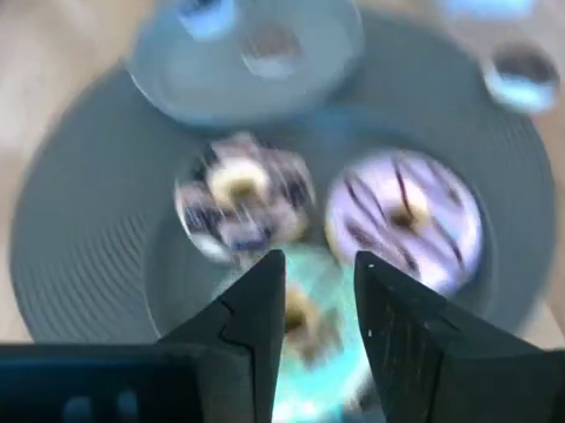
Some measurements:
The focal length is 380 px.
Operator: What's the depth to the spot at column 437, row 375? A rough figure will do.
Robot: The camera is 6 centimetres from the spot at column 437, row 375.
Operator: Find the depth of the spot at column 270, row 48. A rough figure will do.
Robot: I'd estimate 31 centimetres.
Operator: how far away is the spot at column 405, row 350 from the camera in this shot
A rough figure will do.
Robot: 7 centimetres from the camera.
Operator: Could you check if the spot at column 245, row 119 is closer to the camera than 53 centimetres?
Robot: yes
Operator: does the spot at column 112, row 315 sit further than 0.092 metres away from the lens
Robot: yes
